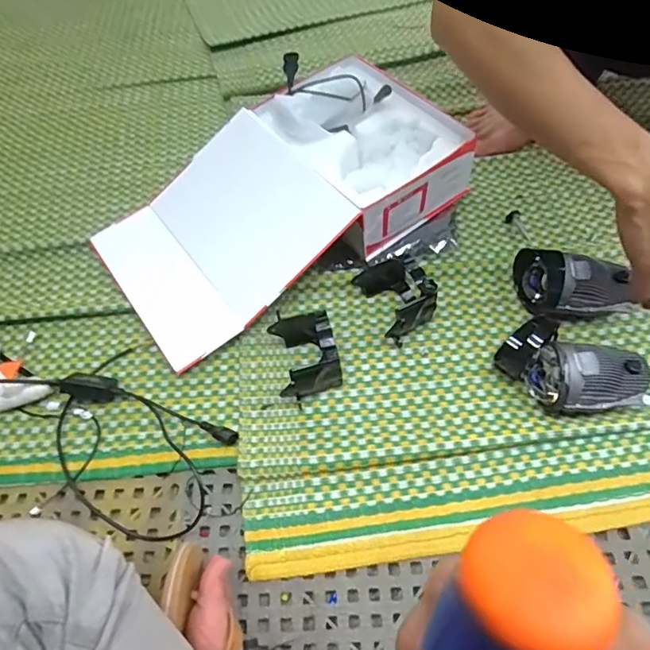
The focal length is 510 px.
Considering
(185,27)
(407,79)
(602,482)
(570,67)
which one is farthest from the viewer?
(185,27)

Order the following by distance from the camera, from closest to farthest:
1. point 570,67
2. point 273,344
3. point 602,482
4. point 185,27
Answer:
point 570,67 → point 602,482 → point 273,344 → point 185,27

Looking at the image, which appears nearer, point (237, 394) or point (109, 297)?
point (237, 394)

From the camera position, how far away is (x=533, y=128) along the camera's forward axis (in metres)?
0.504

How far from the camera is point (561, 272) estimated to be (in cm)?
61.5

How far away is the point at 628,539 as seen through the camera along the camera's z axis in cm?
52.0

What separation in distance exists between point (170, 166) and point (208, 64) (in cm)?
28.1

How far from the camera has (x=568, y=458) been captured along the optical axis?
565 mm

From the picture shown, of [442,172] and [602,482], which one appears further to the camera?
[442,172]

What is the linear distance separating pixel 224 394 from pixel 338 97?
1.605 feet

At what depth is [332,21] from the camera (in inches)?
41.65

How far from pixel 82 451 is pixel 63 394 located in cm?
8.1

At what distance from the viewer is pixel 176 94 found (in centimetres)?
94.6

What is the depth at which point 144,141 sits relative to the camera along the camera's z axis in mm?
879

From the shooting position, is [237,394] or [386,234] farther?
[386,234]

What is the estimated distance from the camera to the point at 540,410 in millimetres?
589

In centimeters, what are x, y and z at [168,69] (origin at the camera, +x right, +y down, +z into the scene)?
(-30.5, -49.9, 99.1)

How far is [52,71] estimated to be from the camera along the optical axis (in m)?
1.000

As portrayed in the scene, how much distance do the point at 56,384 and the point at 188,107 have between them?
0.562 metres

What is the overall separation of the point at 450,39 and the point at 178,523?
59.0 centimetres

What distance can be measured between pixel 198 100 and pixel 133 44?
0.245 m

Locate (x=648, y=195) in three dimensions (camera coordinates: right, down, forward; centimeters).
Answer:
(28.8, -11.5, 45.1)

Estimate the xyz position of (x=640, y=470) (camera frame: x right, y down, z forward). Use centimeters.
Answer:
(34.3, 15.8, 55.1)
